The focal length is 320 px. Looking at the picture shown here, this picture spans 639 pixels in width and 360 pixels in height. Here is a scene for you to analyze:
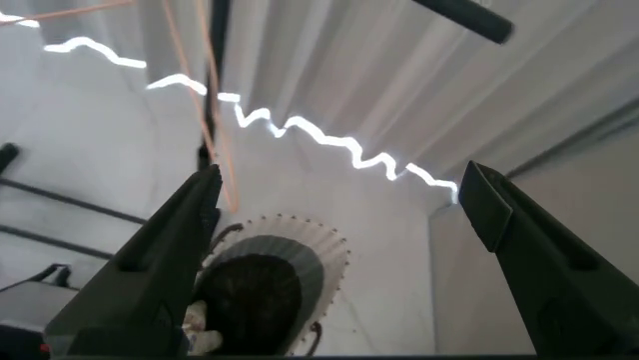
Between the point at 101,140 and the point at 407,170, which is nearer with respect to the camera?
the point at 101,140

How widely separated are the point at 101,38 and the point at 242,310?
1.22m

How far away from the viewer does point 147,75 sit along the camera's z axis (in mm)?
1372

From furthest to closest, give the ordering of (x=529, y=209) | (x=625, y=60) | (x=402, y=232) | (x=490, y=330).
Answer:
(x=402, y=232), (x=490, y=330), (x=625, y=60), (x=529, y=209)

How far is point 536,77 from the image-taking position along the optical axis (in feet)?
3.46

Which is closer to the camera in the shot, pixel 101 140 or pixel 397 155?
pixel 101 140

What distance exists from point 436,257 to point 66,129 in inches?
63.54

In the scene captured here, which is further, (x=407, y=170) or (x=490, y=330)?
(x=407, y=170)

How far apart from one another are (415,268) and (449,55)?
0.89 meters

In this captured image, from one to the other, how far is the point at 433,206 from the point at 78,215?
4.910 ft

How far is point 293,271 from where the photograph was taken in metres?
1.10

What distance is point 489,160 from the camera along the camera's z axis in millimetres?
1431

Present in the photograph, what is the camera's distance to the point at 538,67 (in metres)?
1.02

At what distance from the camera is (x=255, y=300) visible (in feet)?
3.73

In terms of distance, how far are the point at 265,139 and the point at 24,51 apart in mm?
1016

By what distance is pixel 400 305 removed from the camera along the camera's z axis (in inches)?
52.10

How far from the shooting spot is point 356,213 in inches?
57.63

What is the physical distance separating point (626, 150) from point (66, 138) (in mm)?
1893

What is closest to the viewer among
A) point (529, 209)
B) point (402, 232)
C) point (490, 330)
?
point (529, 209)

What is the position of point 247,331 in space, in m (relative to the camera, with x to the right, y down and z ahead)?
(-0.238, 0.518, 1.099)

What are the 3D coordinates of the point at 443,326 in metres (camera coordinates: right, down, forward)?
(0.519, 0.595, 1.301)

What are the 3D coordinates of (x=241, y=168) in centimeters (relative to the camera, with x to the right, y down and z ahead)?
(-32.2, -5.0, 137.9)

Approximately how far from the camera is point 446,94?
118.3 cm
